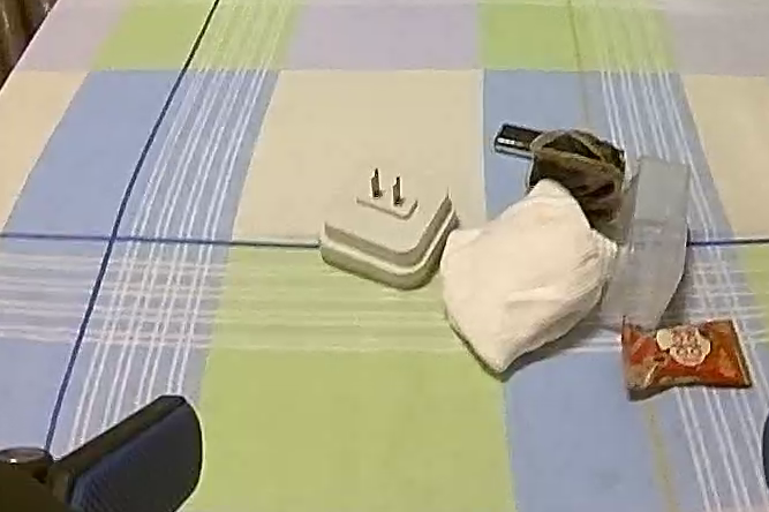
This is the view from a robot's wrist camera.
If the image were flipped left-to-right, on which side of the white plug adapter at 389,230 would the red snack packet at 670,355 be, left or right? left
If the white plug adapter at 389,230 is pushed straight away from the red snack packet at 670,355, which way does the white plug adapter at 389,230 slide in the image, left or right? left
